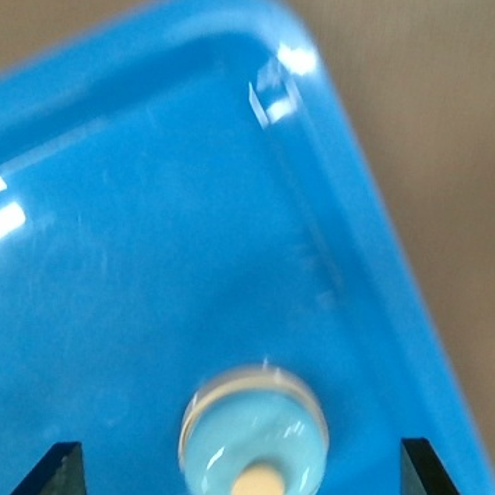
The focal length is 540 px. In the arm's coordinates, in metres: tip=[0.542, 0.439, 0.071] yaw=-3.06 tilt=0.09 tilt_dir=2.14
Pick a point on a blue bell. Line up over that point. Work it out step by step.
Blue bell: at (253, 452)
Where the gripper would land: (243, 359)
Error right in the image ≈ 0.004 m
Error up in the image ≈ -0.023 m
Image right, in the arm's axes = (cos(yaw), sin(yaw)) = (cos(-3.06), sin(-3.06)) = (-0.997, -0.082)
Image up, in the arm's axes = (-sin(yaw), cos(yaw)) = (0.082, -0.997)
Move = error right × image right + error up × image up = 0.004 × (-0.997, -0.082) + (-0.023) × (0.082, -0.997) = (-0.006, 0.023) m
New position = tip + move = (0.542, 0.439) + (-0.006, 0.023) = (0.536, 0.462) m
Length of the move = √((-0.006)² + 0.023²) = 0.024 m
Lined up already (within 0.02 m)? 0.024 ≥ 0.02, so no
